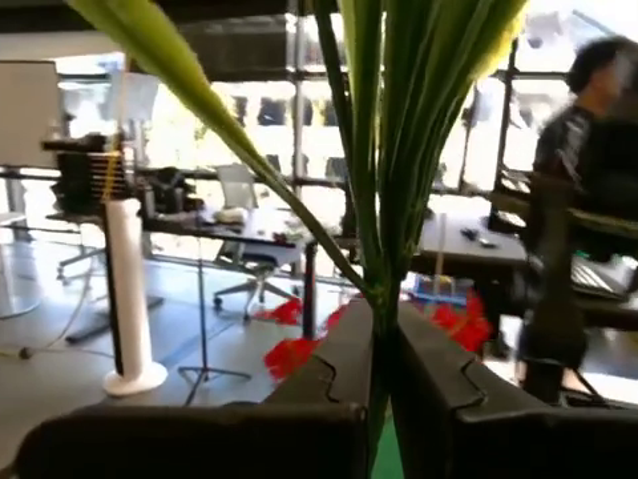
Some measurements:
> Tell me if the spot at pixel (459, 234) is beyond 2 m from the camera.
no
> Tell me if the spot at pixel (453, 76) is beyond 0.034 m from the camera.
yes
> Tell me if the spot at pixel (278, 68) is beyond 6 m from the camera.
no
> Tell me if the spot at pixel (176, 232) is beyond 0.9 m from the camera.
yes
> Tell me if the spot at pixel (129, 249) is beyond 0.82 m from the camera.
yes
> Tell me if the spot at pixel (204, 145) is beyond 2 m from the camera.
yes
